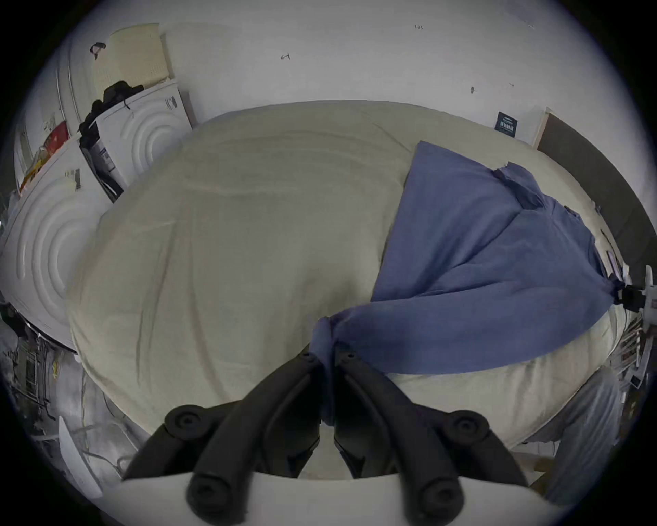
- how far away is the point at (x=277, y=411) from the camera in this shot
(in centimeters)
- 5.3 cm
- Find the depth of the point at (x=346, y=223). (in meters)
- 0.199 m
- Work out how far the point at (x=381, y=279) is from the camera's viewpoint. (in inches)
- 6.3 in
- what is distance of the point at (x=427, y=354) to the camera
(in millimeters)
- 121 mm
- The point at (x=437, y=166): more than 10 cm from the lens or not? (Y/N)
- Y
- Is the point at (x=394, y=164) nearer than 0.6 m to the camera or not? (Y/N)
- Y
